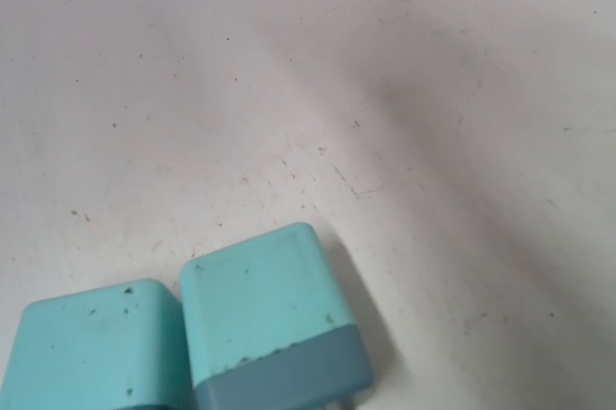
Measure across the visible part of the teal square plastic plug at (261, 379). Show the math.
Real size ~ 4.0 cm
Opposite edges: (197, 403), (363, 342)
Size in pixels = sqrt((363 - 197)**2 + (403 - 342)**2) = 177 px
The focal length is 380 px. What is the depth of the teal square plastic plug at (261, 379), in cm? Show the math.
Depth = focal length * real size / size in pixels = 380 * 4.0 / 177 = 8.6 cm
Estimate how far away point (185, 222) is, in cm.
14.0
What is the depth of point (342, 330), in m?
0.09
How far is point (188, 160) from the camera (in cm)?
15.4
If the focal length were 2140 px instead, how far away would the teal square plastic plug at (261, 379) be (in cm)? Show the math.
Depth = focal length * real size / size in pixels = 2140 * 4.0 / 177 = 48.4 cm
